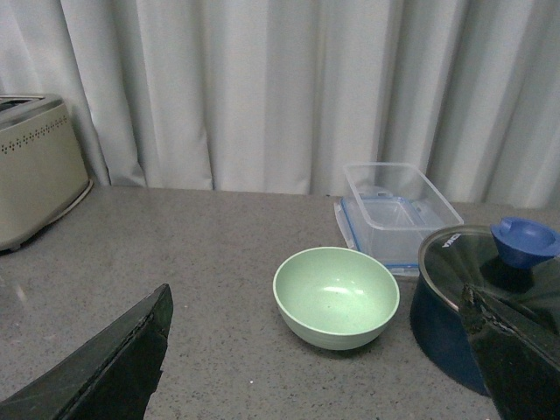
Question: depth from camera for the green bowl at pixel 337,297
Report lengths in inches.
Answer: 16.9

Question: how much do i slide the jaws over and up or down so they're lined up on the green bowl at pixel 337,297
Report lengths in inches.
Answer: 2.4 to the right / 9.2 down

